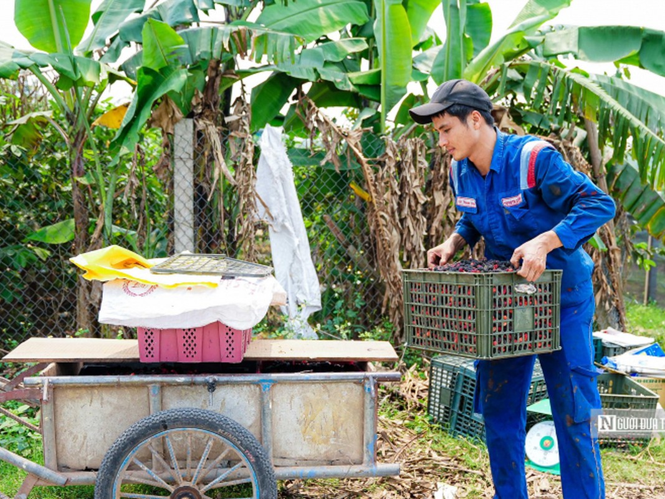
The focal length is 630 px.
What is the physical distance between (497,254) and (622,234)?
16.0 ft

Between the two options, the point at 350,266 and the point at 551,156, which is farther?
the point at 350,266

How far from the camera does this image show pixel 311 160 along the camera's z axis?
618 centimetres

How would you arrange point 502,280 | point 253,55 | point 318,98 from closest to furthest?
1. point 502,280
2. point 253,55
3. point 318,98

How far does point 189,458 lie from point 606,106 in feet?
16.4

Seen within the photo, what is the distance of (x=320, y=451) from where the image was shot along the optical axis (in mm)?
3088

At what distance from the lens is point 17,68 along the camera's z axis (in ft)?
16.3

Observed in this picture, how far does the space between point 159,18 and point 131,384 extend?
14.8ft

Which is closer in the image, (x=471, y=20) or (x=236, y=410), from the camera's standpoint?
(x=236, y=410)

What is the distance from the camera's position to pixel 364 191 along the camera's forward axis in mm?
6038

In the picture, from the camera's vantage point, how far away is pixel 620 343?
557 cm

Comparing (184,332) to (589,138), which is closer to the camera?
(184,332)

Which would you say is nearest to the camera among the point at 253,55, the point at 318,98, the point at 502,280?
the point at 502,280

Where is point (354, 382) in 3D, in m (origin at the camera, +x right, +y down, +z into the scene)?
(0.11, 0.65, 3.08)

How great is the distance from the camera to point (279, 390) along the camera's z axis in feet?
10.0

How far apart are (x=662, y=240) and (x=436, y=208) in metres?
2.92

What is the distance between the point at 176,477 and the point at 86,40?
15.3ft

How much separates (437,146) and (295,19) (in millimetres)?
1874

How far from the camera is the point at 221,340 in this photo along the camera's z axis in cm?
312

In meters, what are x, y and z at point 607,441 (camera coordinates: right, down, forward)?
(2.05, 1.43, 4.65)

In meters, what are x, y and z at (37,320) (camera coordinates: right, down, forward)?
(-2.79, 0.67, 6.01)

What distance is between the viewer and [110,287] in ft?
9.85

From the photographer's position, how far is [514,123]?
6096 millimetres
